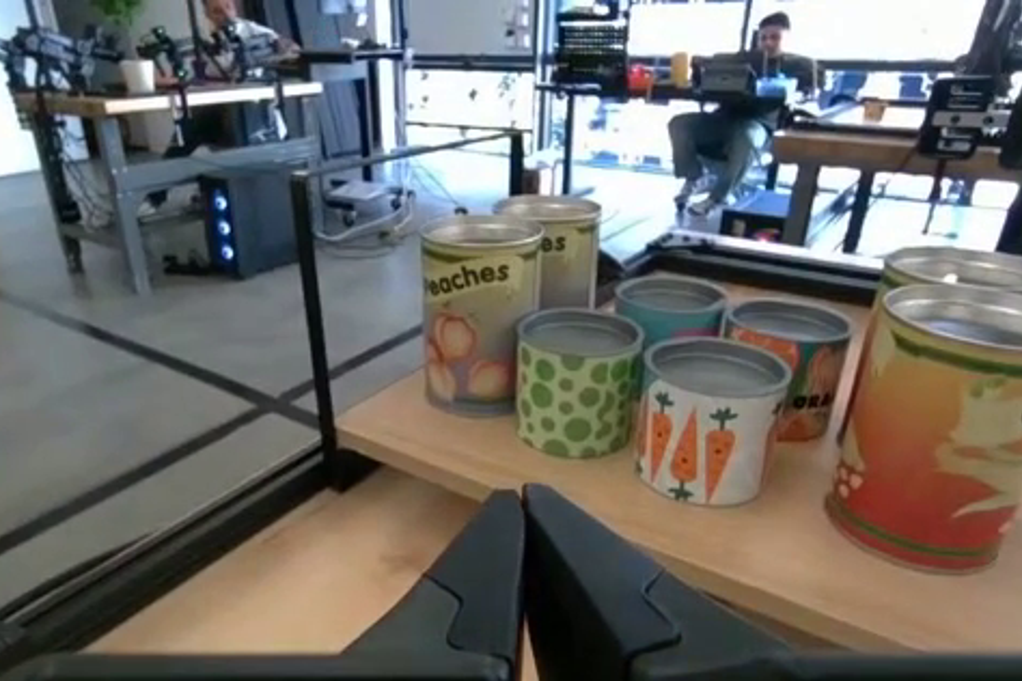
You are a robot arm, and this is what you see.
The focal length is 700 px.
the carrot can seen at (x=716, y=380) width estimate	5.9 centimetres.
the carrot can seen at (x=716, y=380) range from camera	32.2 centimetres.
